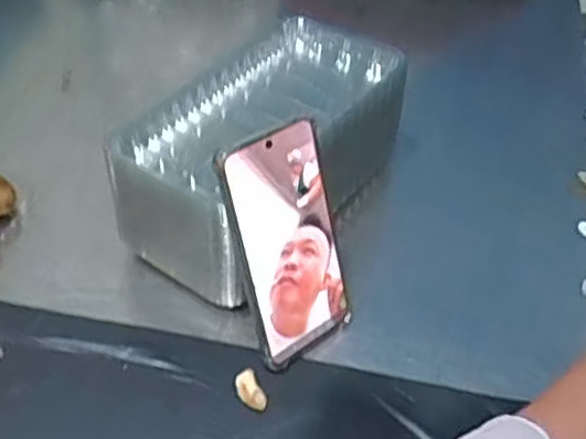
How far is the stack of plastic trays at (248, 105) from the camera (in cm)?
58.4
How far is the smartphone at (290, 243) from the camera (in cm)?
46.8
